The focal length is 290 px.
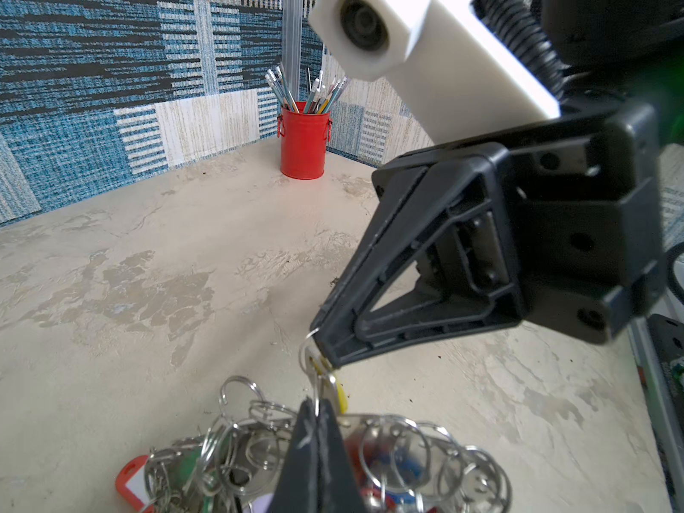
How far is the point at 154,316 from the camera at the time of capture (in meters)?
0.277

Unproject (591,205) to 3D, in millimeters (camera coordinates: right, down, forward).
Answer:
(73, -14, 93)

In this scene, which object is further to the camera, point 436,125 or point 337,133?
point 337,133

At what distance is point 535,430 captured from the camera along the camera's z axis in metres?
0.263

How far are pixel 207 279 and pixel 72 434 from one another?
0.168 m

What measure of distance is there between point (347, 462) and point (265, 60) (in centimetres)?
77.7

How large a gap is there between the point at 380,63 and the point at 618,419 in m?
0.355

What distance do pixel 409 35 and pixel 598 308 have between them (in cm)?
9.7

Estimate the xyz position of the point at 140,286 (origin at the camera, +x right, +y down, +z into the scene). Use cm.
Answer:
(-22.8, 3.1, 30.3)

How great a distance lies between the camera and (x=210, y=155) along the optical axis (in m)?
0.617

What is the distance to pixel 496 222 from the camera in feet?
0.346

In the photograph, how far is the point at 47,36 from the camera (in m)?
0.331

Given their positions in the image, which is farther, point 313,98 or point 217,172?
point 217,172

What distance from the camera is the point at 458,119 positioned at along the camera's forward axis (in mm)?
119

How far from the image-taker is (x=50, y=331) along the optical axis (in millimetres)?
247

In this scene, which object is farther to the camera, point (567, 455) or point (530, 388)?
point (530, 388)

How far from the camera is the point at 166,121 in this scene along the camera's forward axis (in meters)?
0.504
